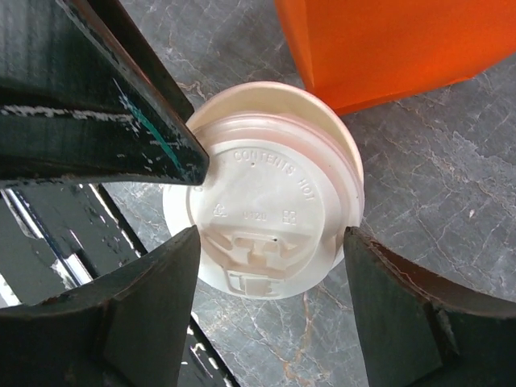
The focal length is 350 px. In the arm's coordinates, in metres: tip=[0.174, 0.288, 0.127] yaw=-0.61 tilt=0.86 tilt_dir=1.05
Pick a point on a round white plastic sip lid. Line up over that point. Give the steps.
Round white plastic sip lid: pixel (275, 205)
Going straight down, the gripper lands at: (271, 233)
Gap right in the image ≈ 0.003 m
Gap up in the image ≈ 0.013 m
Image right, in the arm's axes = (cos(yaw), sin(yaw)) = (cos(-0.61), sin(-0.61)) = (0.820, -0.573)
Image up, in the arm's axes = (-sin(yaw), cos(yaw)) = (0.573, 0.820)
Move = gap right × image right + gap up × image up = 0.003 × (0.820, -0.573) + 0.013 × (0.573, 0.820) = (0.010, 0.009) m
Goal = tip + move = (0.174, 0.288) + (0.010, 0.009) = (0.184, 0.297) m
Length of the move = √(0.010² + 0.009²) = 0.013 m
Lined up before moving (within 0.02 m)? 0.013 < 0.02, so yes
